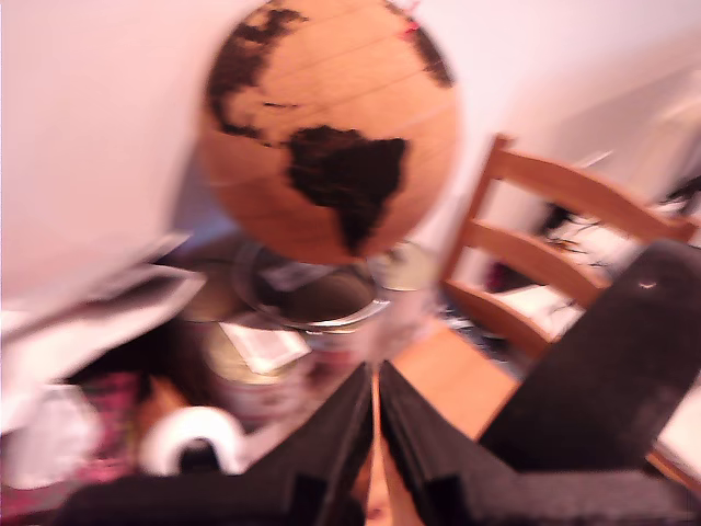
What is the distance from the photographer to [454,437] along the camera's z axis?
89 mm

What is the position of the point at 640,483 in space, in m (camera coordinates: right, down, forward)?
(0.032, 0.025, 0.055)

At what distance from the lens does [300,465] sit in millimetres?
82

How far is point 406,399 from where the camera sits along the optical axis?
10.6 centimetres

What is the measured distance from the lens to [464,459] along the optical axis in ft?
0.269

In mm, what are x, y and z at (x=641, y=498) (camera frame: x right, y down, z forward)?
(31, 25, 53)

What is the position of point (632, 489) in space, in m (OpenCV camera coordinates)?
(0.030, 0.025, 0.054)

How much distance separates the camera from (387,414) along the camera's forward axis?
105mm

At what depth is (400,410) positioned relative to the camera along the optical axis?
0.333 ft

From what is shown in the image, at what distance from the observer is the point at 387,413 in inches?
4.14

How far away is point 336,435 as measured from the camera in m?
0.092

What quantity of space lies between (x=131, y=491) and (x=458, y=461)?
0.161 ft

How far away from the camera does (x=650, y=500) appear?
0.172 feet
